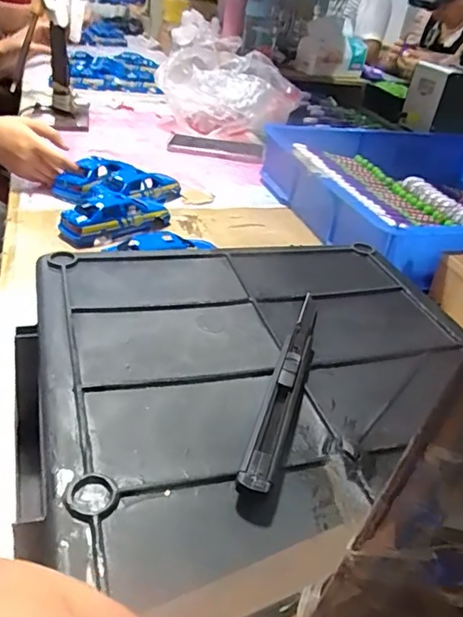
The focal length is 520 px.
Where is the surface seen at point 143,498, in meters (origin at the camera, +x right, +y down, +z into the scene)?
(-0.037, 0.079, 0.221)

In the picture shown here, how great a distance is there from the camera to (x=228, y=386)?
287 millimetres

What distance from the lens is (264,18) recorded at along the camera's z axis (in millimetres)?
1264

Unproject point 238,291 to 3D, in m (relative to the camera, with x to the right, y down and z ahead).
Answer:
(0.004, -0.011, 0.358)

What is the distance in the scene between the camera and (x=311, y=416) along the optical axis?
0.28 metres

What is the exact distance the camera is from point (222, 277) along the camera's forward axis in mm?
372

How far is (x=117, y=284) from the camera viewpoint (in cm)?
35.4

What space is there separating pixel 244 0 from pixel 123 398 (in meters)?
1.33

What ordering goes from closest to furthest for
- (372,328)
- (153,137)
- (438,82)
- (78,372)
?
1. (78,372)
2. (372,328)
3. (153,137)
4. (438,82)

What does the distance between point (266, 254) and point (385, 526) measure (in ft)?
1.05

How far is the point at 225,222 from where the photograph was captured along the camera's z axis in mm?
680

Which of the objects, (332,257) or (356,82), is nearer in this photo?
(332,257)

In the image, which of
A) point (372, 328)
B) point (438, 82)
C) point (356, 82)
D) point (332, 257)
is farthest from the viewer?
point (356, 82)

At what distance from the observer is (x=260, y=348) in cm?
31.6

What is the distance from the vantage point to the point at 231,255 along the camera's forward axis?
15.77 inches

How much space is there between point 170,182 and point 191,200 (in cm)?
3.7

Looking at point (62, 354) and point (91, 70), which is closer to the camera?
point (62, 354)

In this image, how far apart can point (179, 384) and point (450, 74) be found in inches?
43.35

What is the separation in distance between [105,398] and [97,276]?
120 millimetres

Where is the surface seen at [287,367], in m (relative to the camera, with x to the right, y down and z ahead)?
(0.031, 0.033, 0.291)

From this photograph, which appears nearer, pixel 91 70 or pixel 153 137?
pixel 153 137

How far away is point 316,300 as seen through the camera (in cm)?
37.0

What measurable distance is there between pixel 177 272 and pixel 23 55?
0.83 metres
